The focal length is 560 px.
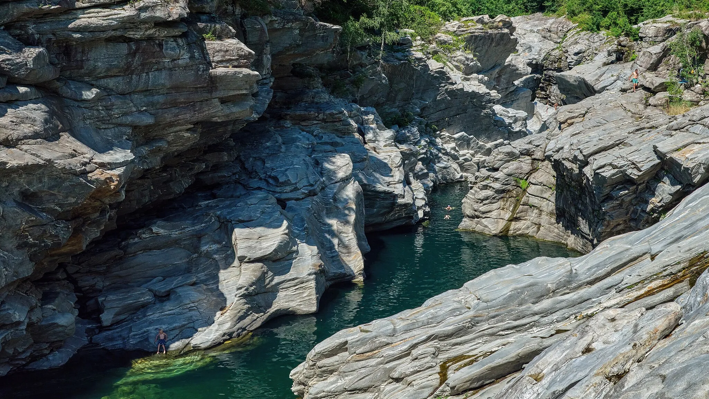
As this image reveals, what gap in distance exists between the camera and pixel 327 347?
21781 millimetres

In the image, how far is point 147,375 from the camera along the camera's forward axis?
89.7 ft

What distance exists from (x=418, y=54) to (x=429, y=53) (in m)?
6.56

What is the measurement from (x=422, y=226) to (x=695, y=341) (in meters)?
41.5

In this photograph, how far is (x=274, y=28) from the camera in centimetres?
4031

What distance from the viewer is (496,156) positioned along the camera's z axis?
51.5 metres

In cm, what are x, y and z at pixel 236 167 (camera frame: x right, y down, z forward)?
(-857, -230, 4044)

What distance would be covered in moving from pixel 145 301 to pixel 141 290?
31.3 inches

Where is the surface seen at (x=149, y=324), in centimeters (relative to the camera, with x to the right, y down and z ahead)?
(-1115, 681, 3028)

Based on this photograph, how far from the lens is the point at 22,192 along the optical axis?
24094 mm

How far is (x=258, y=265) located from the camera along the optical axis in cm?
3306

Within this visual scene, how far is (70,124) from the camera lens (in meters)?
26.1

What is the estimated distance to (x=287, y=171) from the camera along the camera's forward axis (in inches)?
1576

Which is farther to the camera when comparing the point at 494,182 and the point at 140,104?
the point at 494,182

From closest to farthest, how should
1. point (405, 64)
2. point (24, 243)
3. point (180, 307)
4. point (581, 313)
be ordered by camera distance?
point (581, 313)
point (24, 243)
point (180, 307)
point (405, 64)

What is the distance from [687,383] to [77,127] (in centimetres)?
2611

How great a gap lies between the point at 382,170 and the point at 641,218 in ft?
70.8

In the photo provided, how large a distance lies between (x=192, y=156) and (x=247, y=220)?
236 inches

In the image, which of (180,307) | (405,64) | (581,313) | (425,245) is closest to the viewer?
(581,313)

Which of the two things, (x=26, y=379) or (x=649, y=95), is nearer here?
(x=26, y=379)

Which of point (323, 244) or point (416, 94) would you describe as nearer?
point (323, 244)

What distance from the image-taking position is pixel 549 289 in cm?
1988

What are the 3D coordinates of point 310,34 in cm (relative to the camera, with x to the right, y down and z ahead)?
(-345, -1287, 4347)
